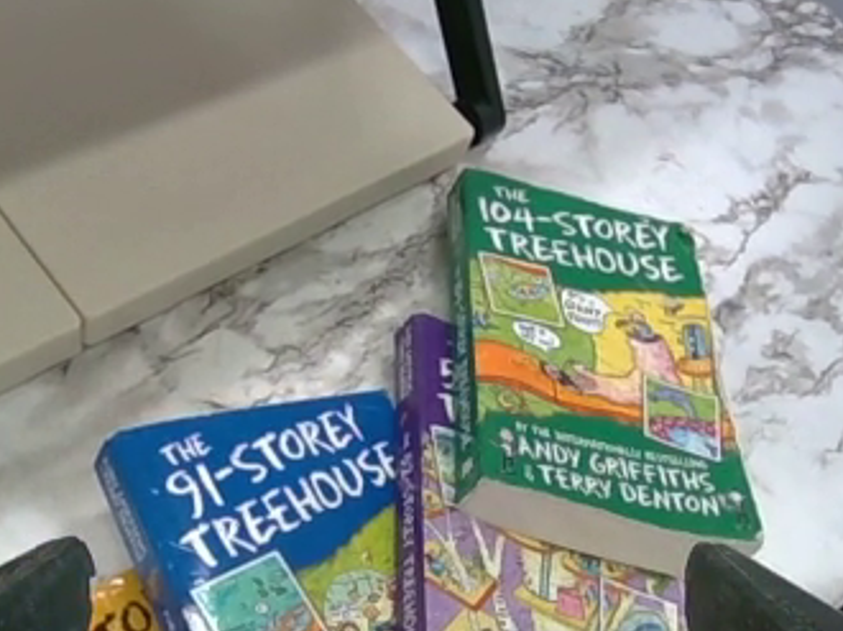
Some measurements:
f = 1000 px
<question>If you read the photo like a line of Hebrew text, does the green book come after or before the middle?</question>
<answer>Before.</answer>
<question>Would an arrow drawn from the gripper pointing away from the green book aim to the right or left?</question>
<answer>Left.</answer>
